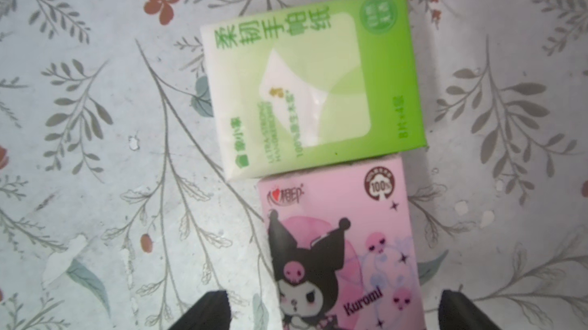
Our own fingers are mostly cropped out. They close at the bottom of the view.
Prompt: What's the vertical misalignment between the gripper heading and the green tissue packet near <313, 77>, seen in the wrist cam? [millimeters] Answer in JSON. Count down as positive.
Response: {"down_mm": -68}

Prompt: alignment move for the pink packet near <337, 211>? [millimeters] Answer in JSON. Count right and down as positive.
Response: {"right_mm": 1, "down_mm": -29}

Prompt: how much do we shift the wrist sideways to center the fingers on the green tissue packet near <313, 77>
[millimeters] Answer in JSON. Use signs: + is right.
Response: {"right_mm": -8}

Prompt: How far past the fingertips, in the pointing direction, is the pink packet near <337, 211>? [millimeters] Answer in JSON.
Response: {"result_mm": 14}

Prompt: 60 millimetres forward along the gripper axis — would that still leave it short of the green tissue packet near <313, 77>? Answer in JSON.
Response: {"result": false}

